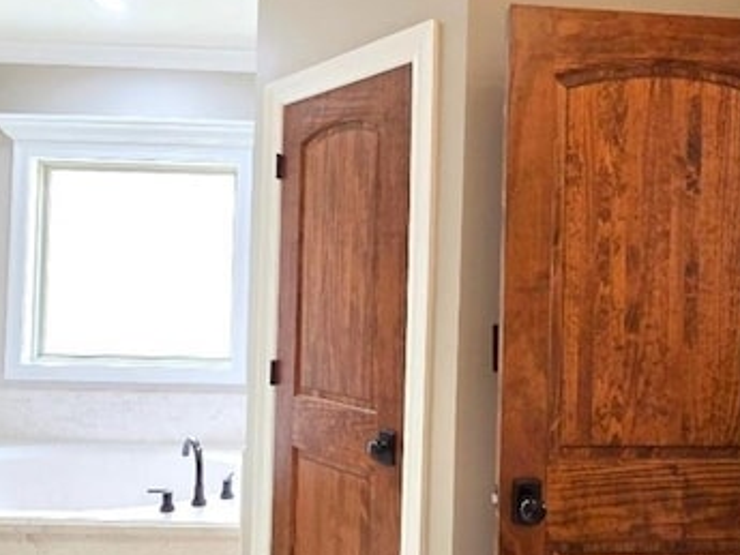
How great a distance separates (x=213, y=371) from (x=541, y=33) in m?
2.69

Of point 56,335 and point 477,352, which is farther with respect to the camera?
point 56,335

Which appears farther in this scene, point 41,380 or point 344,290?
point 41,380

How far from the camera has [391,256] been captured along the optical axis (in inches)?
77.6

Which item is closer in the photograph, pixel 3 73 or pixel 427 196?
pixel 427 196

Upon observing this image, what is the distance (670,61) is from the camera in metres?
1.60

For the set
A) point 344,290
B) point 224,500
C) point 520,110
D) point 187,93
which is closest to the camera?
point 520,110

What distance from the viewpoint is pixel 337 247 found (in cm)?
214

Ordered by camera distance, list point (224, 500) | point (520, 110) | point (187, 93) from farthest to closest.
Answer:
1. point (187, 93)
2. point (224, 500)
3. point (520, 110)

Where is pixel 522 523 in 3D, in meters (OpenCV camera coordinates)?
(0.34, 0.55, 1.58)

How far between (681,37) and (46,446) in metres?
3.42

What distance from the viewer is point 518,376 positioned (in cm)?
159

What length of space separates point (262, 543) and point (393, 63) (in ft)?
5.18

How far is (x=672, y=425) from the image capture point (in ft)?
5.27

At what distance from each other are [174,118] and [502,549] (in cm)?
287

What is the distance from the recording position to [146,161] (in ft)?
12.5

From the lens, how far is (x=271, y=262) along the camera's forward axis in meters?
2.35

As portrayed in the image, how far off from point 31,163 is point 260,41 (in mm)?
1932

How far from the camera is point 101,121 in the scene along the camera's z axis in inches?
145

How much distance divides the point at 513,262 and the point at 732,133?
588mm

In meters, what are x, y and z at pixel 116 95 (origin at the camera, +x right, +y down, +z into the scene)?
(-1.31, -0.95, 3.77)

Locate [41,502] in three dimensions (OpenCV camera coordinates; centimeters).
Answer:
(-161, 111, 356)

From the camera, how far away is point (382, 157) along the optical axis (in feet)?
6.59
